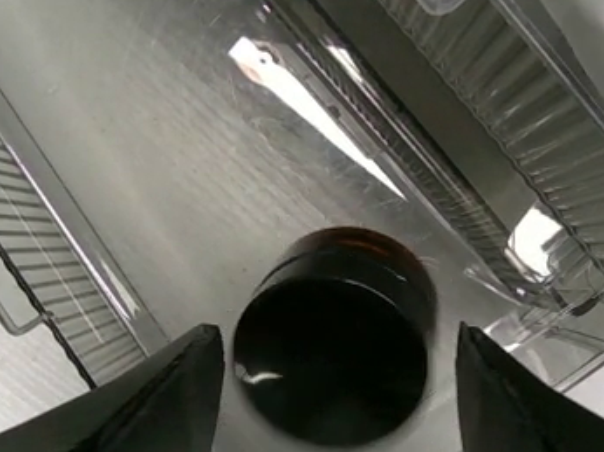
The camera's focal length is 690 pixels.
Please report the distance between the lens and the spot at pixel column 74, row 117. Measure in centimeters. 26.8 cm
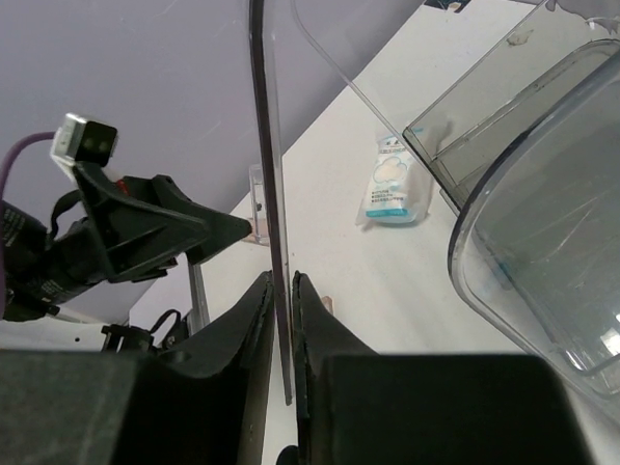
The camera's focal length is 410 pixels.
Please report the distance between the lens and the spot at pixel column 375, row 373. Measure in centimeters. 3.6 cm
